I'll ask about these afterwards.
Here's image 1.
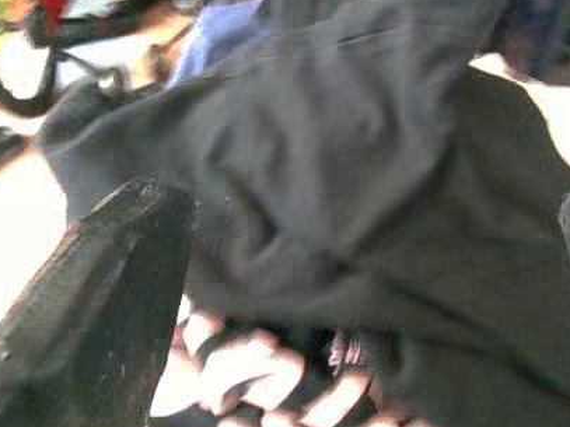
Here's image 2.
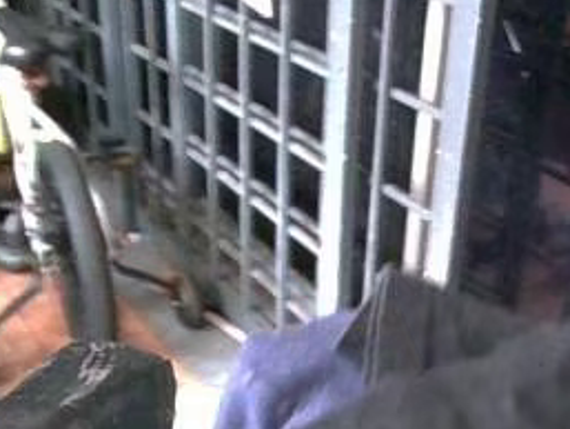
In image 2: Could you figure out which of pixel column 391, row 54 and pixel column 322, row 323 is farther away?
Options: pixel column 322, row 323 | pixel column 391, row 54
pixel column 391, row 54

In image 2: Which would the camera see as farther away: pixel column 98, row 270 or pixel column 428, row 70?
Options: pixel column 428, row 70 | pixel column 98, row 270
pixel column 98, row 270

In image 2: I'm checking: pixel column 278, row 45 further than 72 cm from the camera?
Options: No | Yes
Yes

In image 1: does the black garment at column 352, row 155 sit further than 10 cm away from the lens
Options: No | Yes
Yes

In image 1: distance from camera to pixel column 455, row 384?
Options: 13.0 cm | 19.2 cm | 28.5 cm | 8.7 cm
19.2 cm

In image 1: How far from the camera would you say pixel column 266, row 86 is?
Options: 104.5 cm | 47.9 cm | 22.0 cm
22.0 cm

